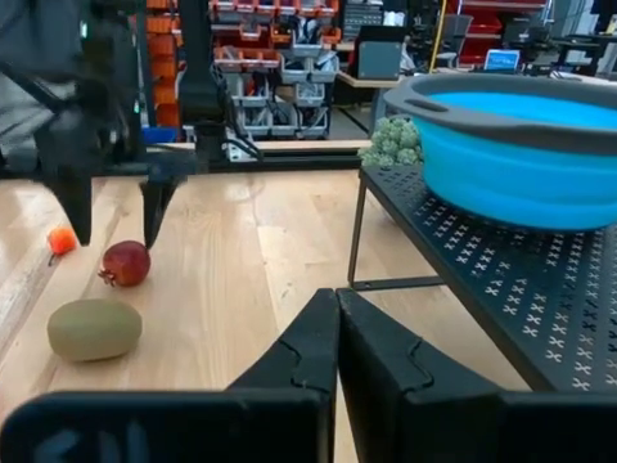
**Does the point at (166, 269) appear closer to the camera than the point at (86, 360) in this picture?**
No

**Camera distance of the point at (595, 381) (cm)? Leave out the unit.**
17.3

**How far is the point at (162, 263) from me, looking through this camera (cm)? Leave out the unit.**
47.6

